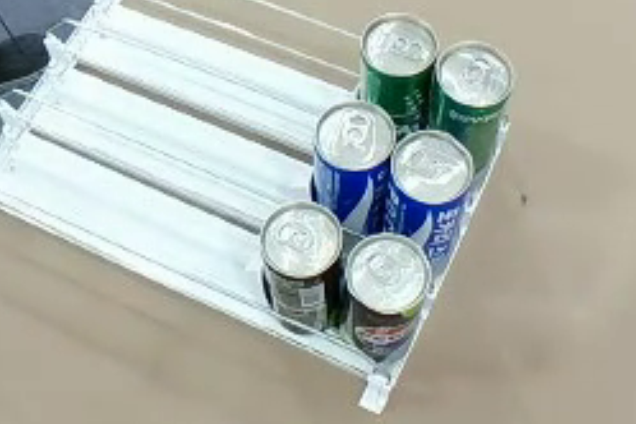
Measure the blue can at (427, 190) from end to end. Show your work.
Physical size: about 7.1 cm
Edges: (414, 239), (443, 133)
Apparent size = sqrt((443 - 414)^2 + (239 - 133)^2) = 110 px
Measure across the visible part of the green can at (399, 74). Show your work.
Physical size: about 4.6 cm
Edges: (363, 70), (431, 79)
Apparent size = sqrt((431 - 363)^2 + (79 - 70)^2) = 69 px
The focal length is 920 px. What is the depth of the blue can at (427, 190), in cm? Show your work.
Distance from the camera = focal length * physical size / apparent size = 920 * 7.1 / 110 = 59.4 cm
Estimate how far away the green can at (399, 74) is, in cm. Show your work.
Distance from the camera = focal length * physical size / apparent size = 920 * 4.6 / 69 = 61.3 cm
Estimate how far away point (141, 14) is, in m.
0.80
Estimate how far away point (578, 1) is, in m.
0.76
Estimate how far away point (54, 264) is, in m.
0.71
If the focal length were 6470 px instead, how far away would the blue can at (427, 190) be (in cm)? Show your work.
Distance from the camera = focal length * physical size / apparent size = 6470 * 7.1 / 110 = 417.6 cm
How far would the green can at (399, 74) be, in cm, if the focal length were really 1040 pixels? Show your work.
Distance from the camera = focal length * physical size / apparent size = 1040 * 4.6 / 69 = 69.3 cm
